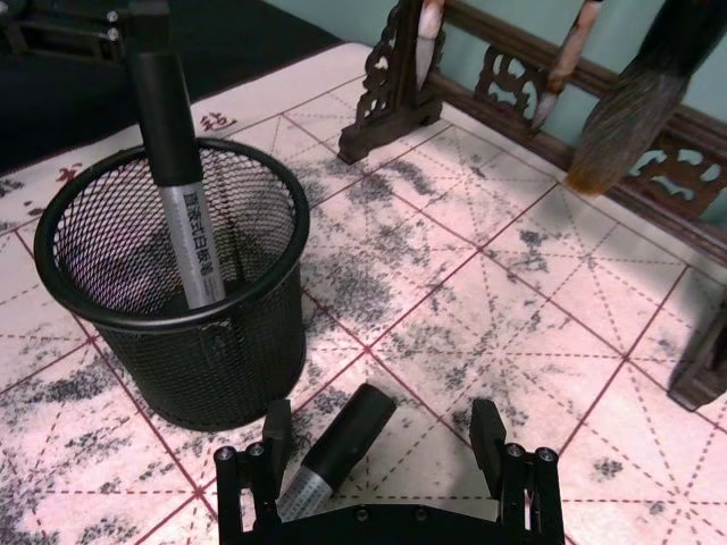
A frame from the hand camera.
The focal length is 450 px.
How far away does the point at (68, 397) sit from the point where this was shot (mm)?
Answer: Depth: 203 millimetres.
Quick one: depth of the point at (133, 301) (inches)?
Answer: Its depth is about 8.3 inches.
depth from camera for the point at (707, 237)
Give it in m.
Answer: Looks like 0.220 metres.
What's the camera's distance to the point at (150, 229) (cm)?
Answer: 20.0 centimetres, roughly.
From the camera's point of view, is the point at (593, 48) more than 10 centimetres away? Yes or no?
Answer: Yes.
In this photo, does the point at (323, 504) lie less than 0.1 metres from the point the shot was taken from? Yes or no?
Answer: No.
